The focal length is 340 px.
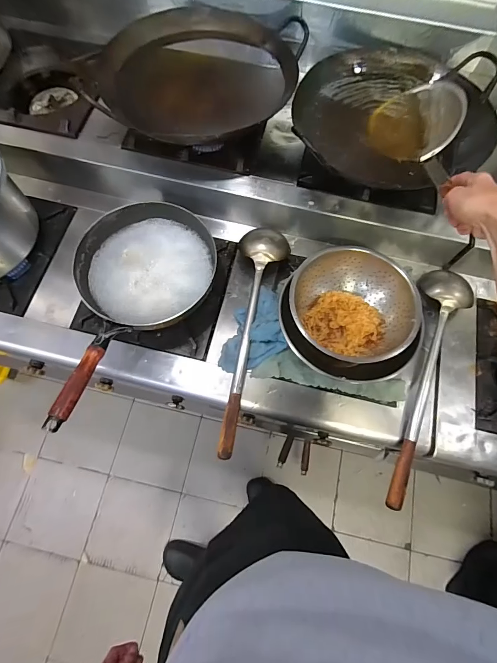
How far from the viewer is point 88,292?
701 mm

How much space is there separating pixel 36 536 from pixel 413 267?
162.0 cm

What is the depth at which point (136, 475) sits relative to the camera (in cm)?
138.3

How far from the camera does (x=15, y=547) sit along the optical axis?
1.313 meters

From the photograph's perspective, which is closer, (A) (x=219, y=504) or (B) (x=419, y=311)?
(B) (x=419, y=311)

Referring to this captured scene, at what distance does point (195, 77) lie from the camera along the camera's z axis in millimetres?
819

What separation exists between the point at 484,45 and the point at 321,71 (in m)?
0.348

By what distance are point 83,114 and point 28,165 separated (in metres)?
0.224

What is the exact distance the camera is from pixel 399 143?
708 millimetres

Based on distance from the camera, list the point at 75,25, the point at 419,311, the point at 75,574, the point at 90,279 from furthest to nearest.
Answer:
1. the point at 75,574
2. the point at 75,25
3. the point at 90,279
4. the point at 419,311

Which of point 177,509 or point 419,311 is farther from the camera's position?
point 177,509

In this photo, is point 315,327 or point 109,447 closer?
point 315,327

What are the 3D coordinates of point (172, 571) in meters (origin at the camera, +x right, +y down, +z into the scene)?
(-0.286, 0.909, 1.295)

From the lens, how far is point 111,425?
1441 mm

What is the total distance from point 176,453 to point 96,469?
330 mm

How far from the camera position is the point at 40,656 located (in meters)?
1.207

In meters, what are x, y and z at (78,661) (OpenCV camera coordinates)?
(-0.592, 1.149, 1.190)

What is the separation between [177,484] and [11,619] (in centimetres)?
73.9

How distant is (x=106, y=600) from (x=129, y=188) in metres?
1.418

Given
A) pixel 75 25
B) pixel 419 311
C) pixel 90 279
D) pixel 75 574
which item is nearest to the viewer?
pixel 419 311

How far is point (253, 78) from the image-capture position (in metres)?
0.887

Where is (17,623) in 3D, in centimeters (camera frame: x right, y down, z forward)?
(-84.3, 106.3, 124.7)

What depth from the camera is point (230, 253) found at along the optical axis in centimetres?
81.7
